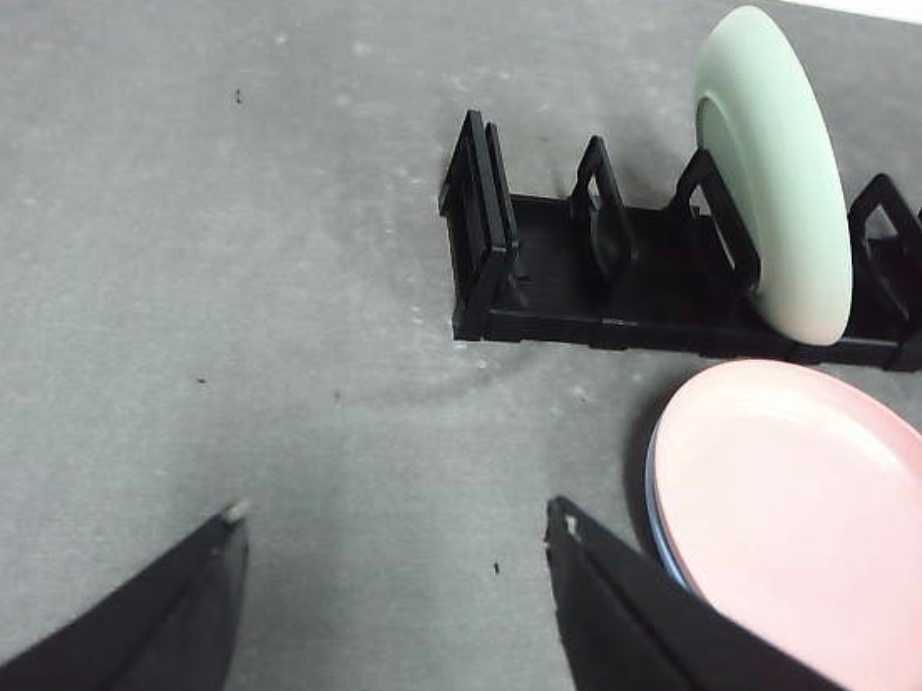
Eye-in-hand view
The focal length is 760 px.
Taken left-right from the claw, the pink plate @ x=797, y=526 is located 8.5 inches to the right.
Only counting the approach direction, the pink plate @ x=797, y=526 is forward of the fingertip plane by 9.9 inches.
